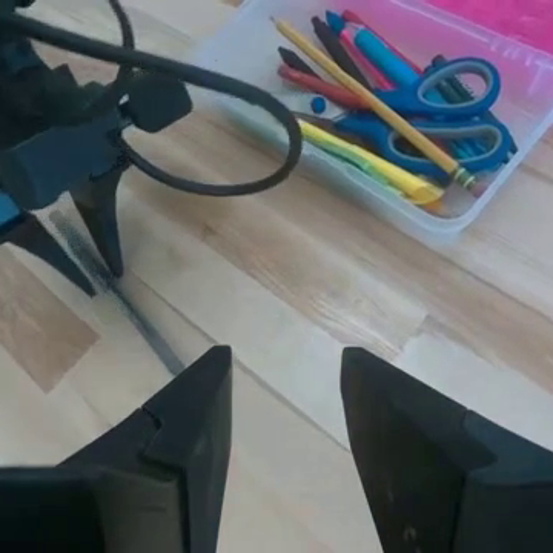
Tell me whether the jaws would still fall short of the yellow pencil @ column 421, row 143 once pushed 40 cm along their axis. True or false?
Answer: false
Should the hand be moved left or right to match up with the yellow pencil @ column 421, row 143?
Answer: right
